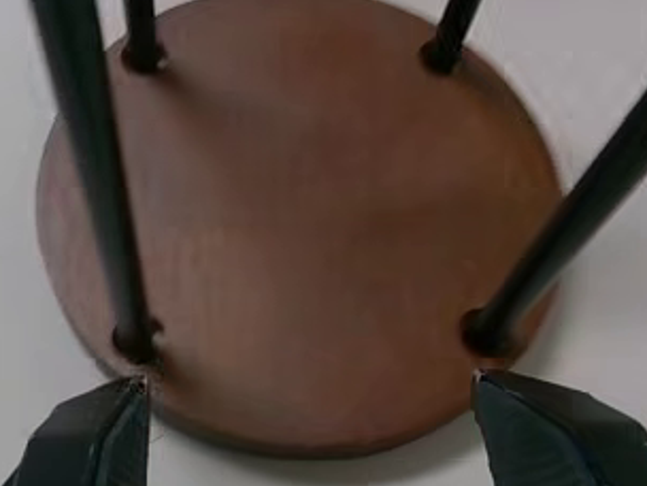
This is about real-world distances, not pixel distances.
Question: What's the length of the vector from the spot at (175,350) to the spot at (482,79)? A rough figure will do. Answer in a sentence.
Answer: The spot at (175,350) and the spot at (482,79) are 4 inches apart.

Question: I'd like to know the distance between the spot at (186,26) and the spot at (71,24). A rough figure will do. Answer in a sentence.
Answer: The distance separating the spot at (186,26) and the spot at (71,24) is roughly 4 inches.

Question: Distance between the spot at (484,389) and the spot at (401,45) please
A rough figure will do. Answer in a sentence.
Answer: The estimated distance from the spot at (401,45) to the spot at (484,389) is 4 inches.

Question: Depth comparison between the spot at (484,389) and the spot at (424,239): which is farther? Answer in a sentence.
Answer: Between the spot at (424,239) and the spot at (484,389), the one that lies farther from the camera is the spot at (424,239).

Question: Estimate the camera's range to the spot at (186,26). A rough figure will do. Answer in a sentence.
Answer: Along the camera's viewing axis, the spot at (186,26) is 7 inches out.

Question: Need the closer of the spot at (401,45) and the spot at (71,24) to the camera. Answer in a sentence.
Answer: In this photo, of the spot at (401,45) and the spot at (71,24), the one closer to the camera is the spot at (71,24).

Question: What is the distance between the camera and the spot at (482,79)? A rough figure will do. Answer in a sentence.
Answer: From the viewpoint of this photo, the spot at (482,79) is 7 inches away.

Question: What depth does the camera see the spot at (175,350) at? A rough figure will do. Answer in a sentence.
Answer: Seen from the camera, the spot at (175,350) lies at a depth of 6 inches.

